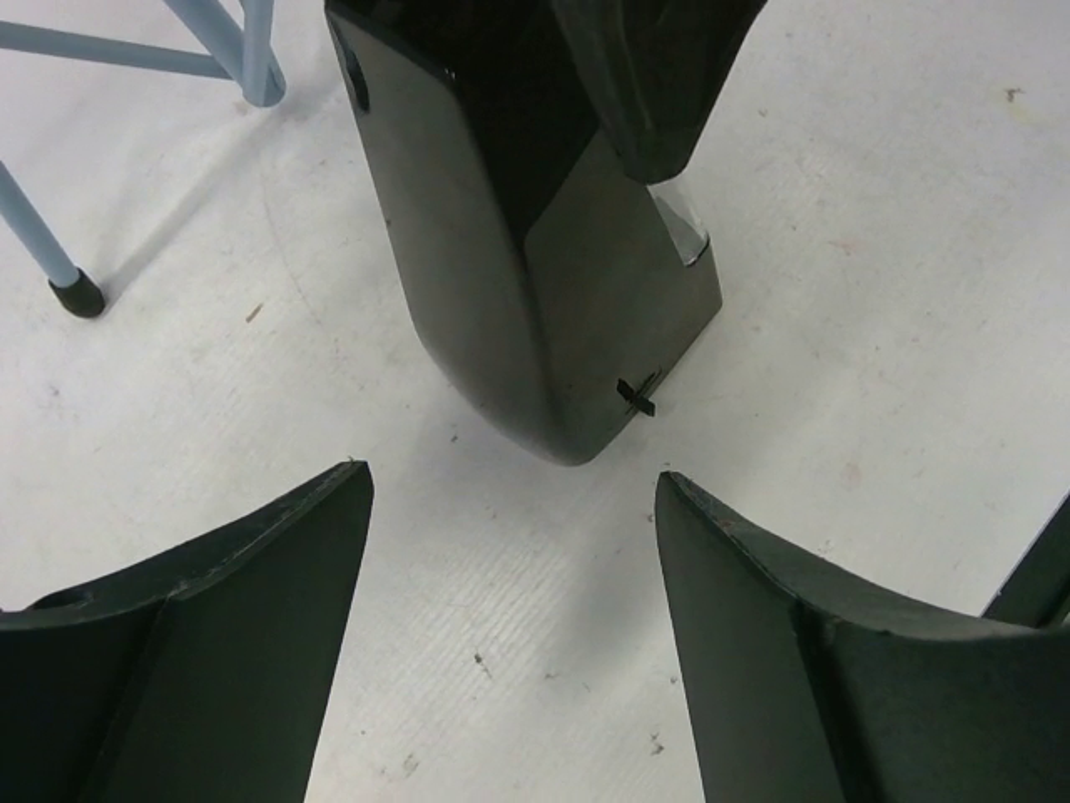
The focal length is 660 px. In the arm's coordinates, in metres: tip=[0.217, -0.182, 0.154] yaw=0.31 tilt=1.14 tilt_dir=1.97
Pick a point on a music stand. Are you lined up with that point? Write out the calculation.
Music stand: pixel (37, 235)
Where the gripper would land if it went straight down: (586, 529)
Gap right in the picture: about -0.255 m
Gap up in the picture: about 0.134 m
Picture right, in the arm's axes = (cos(yaw), sin(yaw)) = (cos(0.31), sin(0.31)) = (0.952, 0.305)
Picture up, in the arm's axes = (-sin(yaw), cos(yaw)) = (-0.305, 0.952)
Move = gap right * picture right + gap up * picture up = -0.255 * (0.952, 0.305) + 0.134 * (-0.305, 0.952) = (-0.284, 0.050) m
Goal = tip + move = (0.217, -0.182) + (-0.284, 0.050) = (-0.067, -0.132) m
Distance to move = sqrt((-0.284)^2 + 0.050^2) = 0.288 m
Lined up (within 0.02 m)? 0.288 >= 0.02, so no
